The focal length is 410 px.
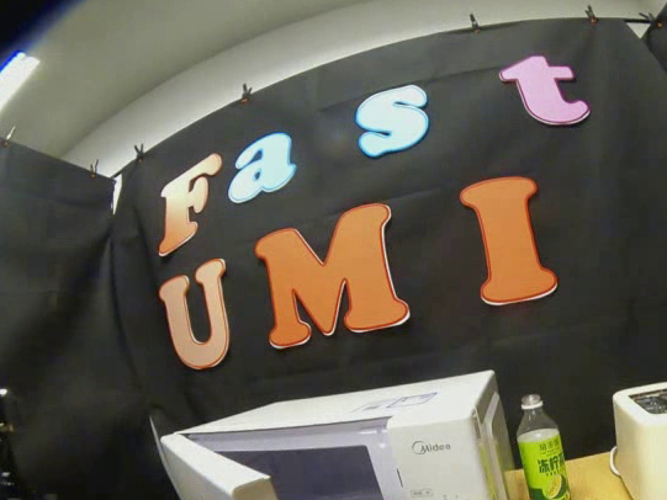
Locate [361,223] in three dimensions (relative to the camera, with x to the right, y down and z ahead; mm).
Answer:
(62, -68, 897)

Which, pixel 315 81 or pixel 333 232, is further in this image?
pixel 315 81

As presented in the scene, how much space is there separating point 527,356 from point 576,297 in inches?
6.75

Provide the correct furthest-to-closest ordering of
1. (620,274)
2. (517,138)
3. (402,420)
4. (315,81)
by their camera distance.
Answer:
(315,81)
(517,138)
(620,274)
(402,420)

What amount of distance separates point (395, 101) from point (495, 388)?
0.840 metres

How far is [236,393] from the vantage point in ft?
3.107

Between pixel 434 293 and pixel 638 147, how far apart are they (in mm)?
615

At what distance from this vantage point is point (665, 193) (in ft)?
2.042

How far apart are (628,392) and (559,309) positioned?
0.852 feet

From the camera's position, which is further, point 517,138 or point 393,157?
point 393,157

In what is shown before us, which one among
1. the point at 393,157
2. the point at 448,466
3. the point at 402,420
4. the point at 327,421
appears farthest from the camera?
the point at 393,157

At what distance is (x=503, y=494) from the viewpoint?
0.965 feet

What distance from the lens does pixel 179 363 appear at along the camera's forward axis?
108.8 centimetres

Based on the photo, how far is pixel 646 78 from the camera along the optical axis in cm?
71.7

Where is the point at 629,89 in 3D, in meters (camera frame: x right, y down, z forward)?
(0.668, -0.533, 0.728)

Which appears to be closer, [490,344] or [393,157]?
[490,344]

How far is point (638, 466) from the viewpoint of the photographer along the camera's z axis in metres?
0.301

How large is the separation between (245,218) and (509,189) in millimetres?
668

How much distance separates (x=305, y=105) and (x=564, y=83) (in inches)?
27.75

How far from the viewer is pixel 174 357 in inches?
43.30

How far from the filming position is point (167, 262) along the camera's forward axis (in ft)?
3.819

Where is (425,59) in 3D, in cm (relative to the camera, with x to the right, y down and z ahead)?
(19.5, -63.3, 99.9)

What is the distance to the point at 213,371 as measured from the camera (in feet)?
3.262
